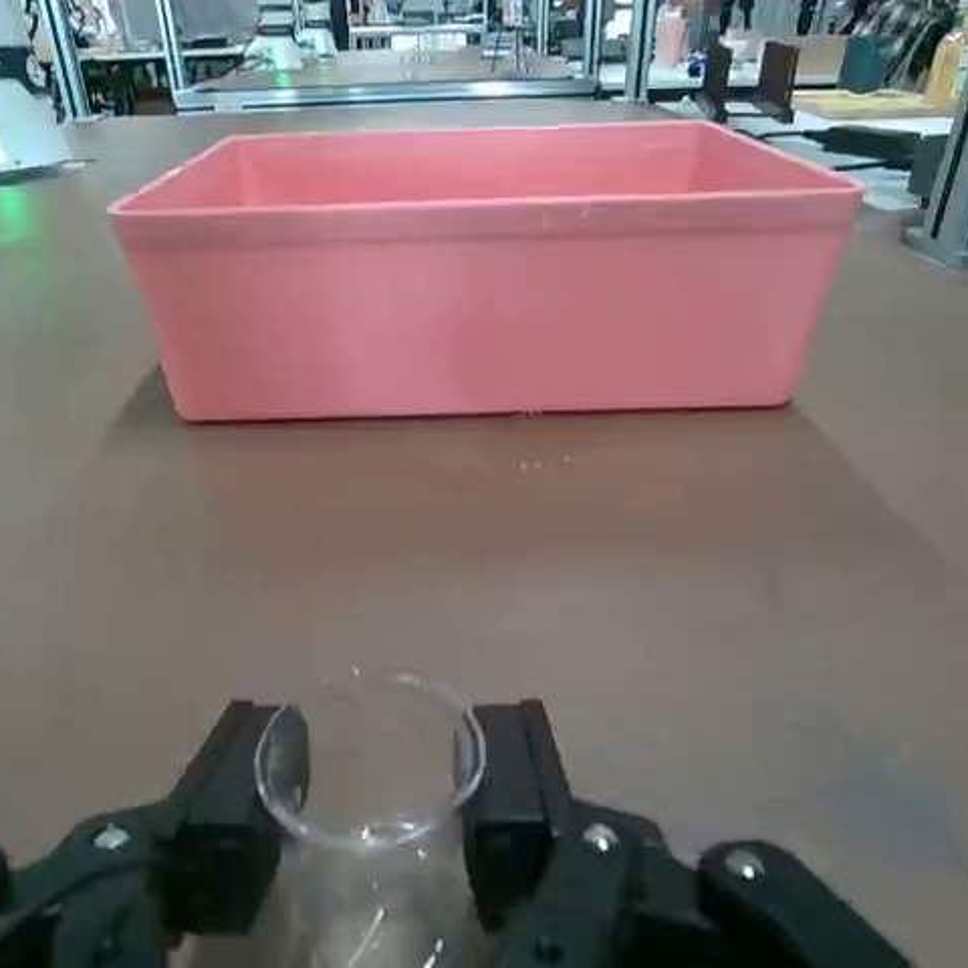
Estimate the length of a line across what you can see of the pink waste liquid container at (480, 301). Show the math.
True span ≈ 30.1 cm
Edge pixels: (135, 279), (837, 261)
Span in pixels = √((837 - 135)² + (279 - 261)²) = 702 px
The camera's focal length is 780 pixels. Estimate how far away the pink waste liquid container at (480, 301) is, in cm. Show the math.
Distance = focal length × true span / span in pixels = 780 × 30.1 / 702 = 33.4 cm
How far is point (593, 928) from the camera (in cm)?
8.1
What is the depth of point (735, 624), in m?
0.247
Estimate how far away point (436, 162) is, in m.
0.526
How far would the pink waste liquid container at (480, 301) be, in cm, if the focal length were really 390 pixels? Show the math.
Distance = focal length × true span / span in pixels = 390 × 30.1 / 702 = 16.7 cm
